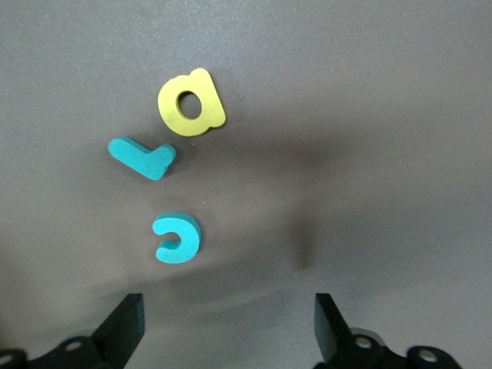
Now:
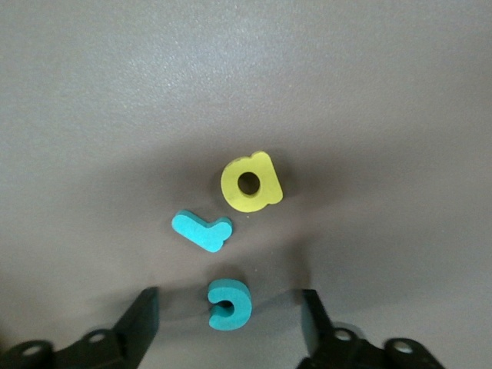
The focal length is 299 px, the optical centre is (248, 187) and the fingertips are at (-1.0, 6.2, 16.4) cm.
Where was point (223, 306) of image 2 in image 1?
[171, 240]
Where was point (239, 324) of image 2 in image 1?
[187, 256]
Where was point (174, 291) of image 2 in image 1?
[121, 226]
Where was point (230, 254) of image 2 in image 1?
[176, 184]
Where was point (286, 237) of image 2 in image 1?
[234, 166]
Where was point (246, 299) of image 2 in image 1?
[193, 231]
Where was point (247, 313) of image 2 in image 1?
[194, 245]
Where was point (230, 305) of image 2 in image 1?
[177, 238]
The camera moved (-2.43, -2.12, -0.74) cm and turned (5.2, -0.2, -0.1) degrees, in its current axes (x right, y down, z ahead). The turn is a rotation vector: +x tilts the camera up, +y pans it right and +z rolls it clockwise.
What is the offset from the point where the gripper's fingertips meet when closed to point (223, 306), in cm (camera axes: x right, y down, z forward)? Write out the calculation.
Match in image 1: (171, 240)
Lens distortion: small
Corrected for the turn = (171, 240) rotated by (-5.2, 0.2, 0.1) degrees = (170, 268)
Shift in x = 170 - 223 = -53 px
Pixels from centre = 170 - 248 = -78 px
Depth = (focal length * move right - pixels from centre * move ahead) / shift = (299 * (-2.43) - (-78) * (-0.74)) / (-53) = (-726.57 - 57.72) / (-53) = -784.29 / (-53) = 14.8 cm
Right of the camera = (x - centre x) * depth / focal length = (223 - 248) * 14.8 / 299 = -1.2 cm
Down from the camera = (y - centre y) * depth / focal length = (306 - 187) * 14.8 / 299 = 5.9 cm
From the fingertips = (right, down, depth) - fingertips = (-1.2, 5.9, 14.8) - (-1.0, 6.2, 16.4) = (-0.2, -0.3, -1.6) cm
Would the fingertips close on that exact spot? yes
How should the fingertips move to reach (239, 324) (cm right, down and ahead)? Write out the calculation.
Match in image 1: (187, 256)
Lens distortion: small
Corrected for the turn = (187, 256) rotated by (-5.2, 0.2, 0.1) degrees = (186, 285)
Shift in x = 186 - 239 = -53 px
Pixels from centre = 186 - 248 = -62 px
Depth = (focal length * move right - pixels from centre * move ahead) / shift = (299 * (-2.43) - (-62) * (-0.74)) / (-53) = (-726.57 - 45.88) / (-53) = -772.45 / (-53) = 14.6 cm
Right of the camera = (x - centre x) * depth / focal length = (239 - 248) * 14.6 / 299 = -0.4 cm
Down from the camera = (y - centre y) * depth / focal length = (324 - 187) * 14.6 / 299 = 6.7 cm
From the fingertips = (right, down, depth) - fingertips = (-0.4, 6.7, 14.6) - (-1.0, 6.2, 16.4) = (0.6, 0.5, -1.8) cm
Would the fingertips close on that exact spot? yes
